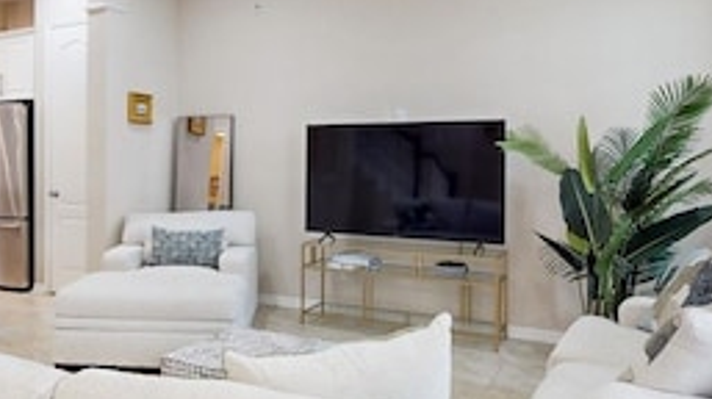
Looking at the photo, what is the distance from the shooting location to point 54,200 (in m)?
5.89

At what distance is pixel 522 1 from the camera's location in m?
5.00

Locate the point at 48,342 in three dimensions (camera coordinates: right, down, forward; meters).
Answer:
(-2.06, 0.95, 4.43)

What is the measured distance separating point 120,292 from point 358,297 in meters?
2.23

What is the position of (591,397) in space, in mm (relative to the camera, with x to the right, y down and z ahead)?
(734, 639, 2511)

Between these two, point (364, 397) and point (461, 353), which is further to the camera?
point (461, 353)

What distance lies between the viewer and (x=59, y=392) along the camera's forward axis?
4.28 ft

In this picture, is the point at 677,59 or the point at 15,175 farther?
the point at 15,175

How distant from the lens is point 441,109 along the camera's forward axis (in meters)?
5.26

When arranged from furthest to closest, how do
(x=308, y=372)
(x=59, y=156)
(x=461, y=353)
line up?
(x=59, y=156)
(x=461, y=353)
(x=308, y=372)

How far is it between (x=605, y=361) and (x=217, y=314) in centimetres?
193

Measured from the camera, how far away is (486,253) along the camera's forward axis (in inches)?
205

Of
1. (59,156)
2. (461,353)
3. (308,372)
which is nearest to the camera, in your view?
(308,372)

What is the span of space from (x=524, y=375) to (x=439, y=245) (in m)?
1.33

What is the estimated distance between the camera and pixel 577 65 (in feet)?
16.1

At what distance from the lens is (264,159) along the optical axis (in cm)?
589

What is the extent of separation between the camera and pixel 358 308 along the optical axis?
18.4ft

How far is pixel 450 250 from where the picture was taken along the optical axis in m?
5.36

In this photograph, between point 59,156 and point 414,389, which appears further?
point 59,156

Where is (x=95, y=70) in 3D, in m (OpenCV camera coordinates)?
(-2.13, -1.04, 5.36)

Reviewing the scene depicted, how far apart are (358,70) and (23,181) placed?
10.3ft

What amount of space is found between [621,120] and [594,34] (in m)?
0.58

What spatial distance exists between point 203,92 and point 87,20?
3.89 ft
